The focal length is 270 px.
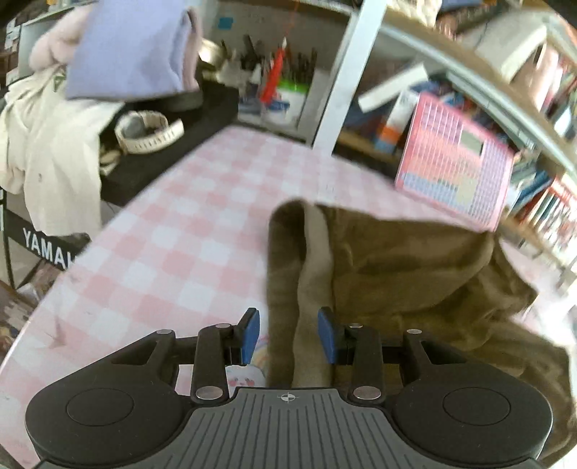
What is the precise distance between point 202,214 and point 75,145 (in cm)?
19.3

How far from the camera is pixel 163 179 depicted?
0.964 ft

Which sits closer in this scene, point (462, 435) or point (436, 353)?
point (462, 435)

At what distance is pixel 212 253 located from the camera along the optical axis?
235 millimetres

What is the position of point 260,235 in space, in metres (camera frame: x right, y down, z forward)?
(-0.029, -0.013, 0.272)

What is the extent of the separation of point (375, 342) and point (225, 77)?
609mm

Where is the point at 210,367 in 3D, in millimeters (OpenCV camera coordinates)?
(-23, 35, 71)

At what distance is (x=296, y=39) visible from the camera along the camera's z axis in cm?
56.7

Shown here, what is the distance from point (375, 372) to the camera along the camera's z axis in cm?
6.8

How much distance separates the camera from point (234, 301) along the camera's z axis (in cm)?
20.7

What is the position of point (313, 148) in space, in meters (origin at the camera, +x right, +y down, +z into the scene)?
(0.047, -0.194, 0.497)

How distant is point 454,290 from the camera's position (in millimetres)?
250

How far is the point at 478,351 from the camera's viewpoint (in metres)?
0.215

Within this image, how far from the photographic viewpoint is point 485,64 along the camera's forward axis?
31.2 centimetres

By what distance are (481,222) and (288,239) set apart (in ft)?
1.652

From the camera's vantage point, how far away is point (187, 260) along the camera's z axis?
0.222 metres

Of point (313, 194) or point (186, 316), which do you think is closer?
point (186, 316)

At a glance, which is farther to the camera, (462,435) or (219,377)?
(219,377)

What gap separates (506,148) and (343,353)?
2.182 feet

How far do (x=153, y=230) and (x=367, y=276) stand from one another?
203mm

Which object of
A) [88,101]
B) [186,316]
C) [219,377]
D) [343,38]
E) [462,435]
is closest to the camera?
[462,435]

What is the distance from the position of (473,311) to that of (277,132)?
1.650 ft

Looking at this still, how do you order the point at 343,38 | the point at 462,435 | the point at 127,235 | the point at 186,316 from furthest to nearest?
the point at 343,38 → the point at 127,235 → the point at 186,316 → the point at 462,435
